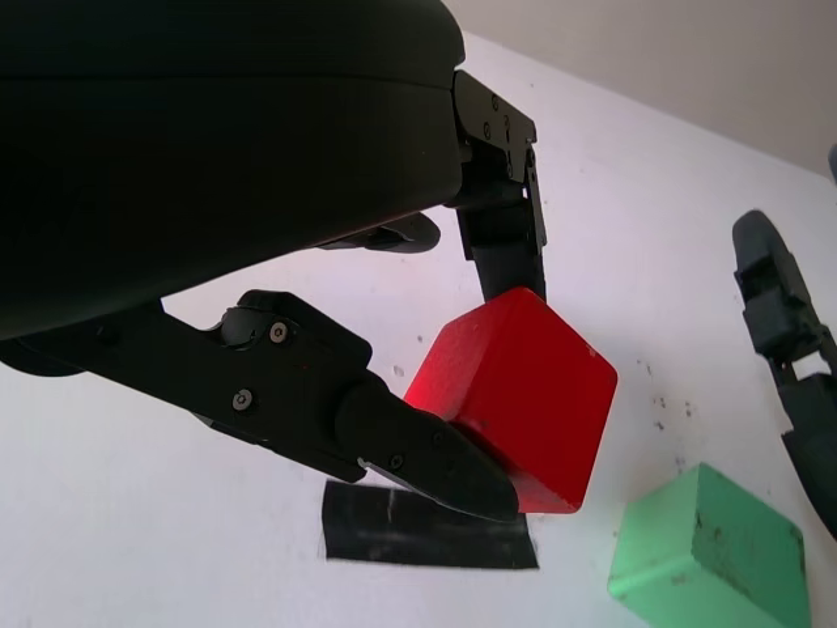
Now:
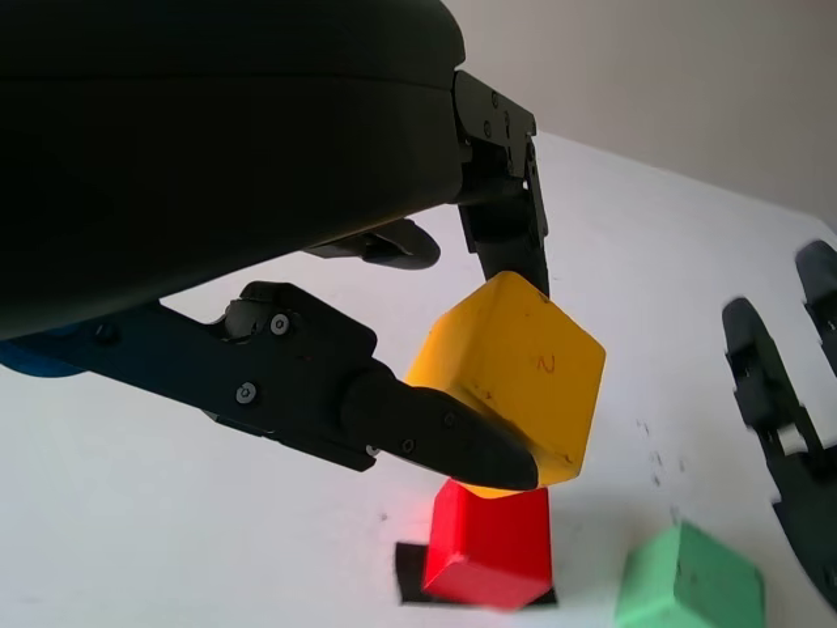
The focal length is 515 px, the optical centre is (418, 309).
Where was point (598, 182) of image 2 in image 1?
[596, 111]
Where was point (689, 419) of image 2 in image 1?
[696, 362]
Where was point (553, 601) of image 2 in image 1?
[532, 558]
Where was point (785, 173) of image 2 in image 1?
[797, 122]
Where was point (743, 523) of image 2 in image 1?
[758, 481]
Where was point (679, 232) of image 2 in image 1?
[684, 170]
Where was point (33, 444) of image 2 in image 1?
out of view
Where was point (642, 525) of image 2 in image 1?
[642, 476]
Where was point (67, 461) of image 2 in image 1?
out of view
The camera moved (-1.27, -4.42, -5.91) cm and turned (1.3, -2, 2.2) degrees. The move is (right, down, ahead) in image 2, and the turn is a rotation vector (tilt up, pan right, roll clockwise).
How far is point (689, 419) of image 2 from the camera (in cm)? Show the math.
In image 1: (696, 362)
Lens distortion: small
Corrected for the turn = (696, 362) rotated by (-1.3, 2, -2.2) degrees = (722, 364)
Shift in y = 364 − 419 = -55 px
Pixels from centre = 364 − 309 = 55 px
Depth = (focal length × move down − pixels from centre × move ahead) / shift = (515 × (-4.42) − 55 × (-5.91)) / (-55) = (-2276.3 − (-325.05)) / (-55) = -1951.25 / (-55) = 35.5 cm
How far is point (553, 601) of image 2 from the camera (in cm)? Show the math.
In image 1: (532, 558)
Lens distortion: small
Corrected for the turn = (532, 558) rotated by (-1.3, 2, -2.2) degrees = (562, 570)
Shift in y = 570 − 601 = -31 px
Pixels from centre = 570 − 309 = 261 px
Depth = (focal length × move down − pixels from centre × move ahead) / shift = (515 × (-4.42) − 261 × (-5.91)) / (-31) = (-2276.3 − (-1542.51)) / (-31) = -733.79 / (-31) = 23.7 cm
